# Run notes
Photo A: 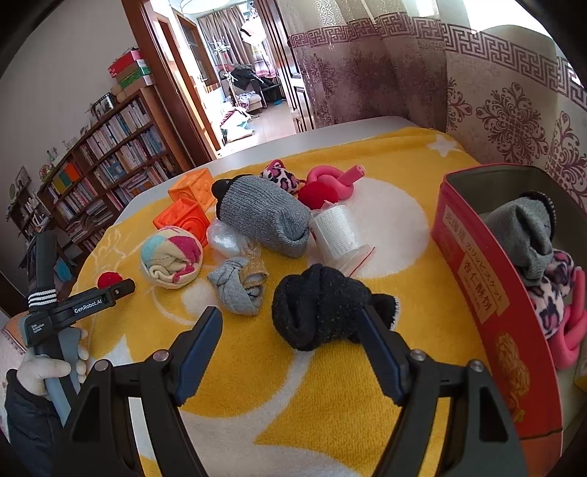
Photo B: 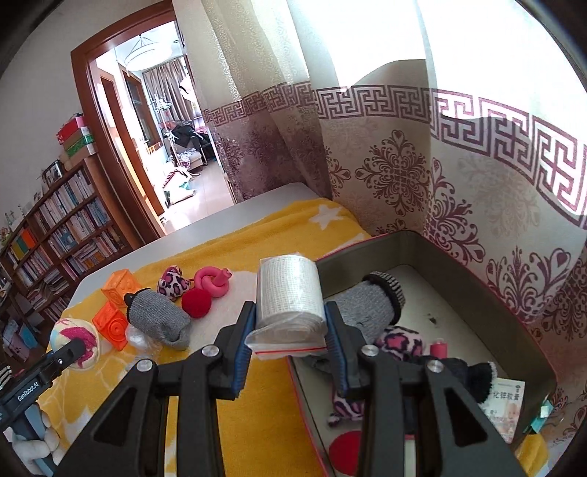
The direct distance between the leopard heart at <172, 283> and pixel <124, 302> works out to 0.145 m.
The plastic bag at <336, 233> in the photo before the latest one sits 0.163 m from the camera.
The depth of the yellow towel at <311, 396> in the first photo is 0.122 m.
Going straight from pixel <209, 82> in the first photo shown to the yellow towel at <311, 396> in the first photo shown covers 4.525 m.
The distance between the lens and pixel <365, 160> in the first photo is 0.299 m.
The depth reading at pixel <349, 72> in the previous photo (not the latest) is 0.403 m.
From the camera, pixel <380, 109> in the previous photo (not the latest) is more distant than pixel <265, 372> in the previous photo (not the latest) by 0.306 m.
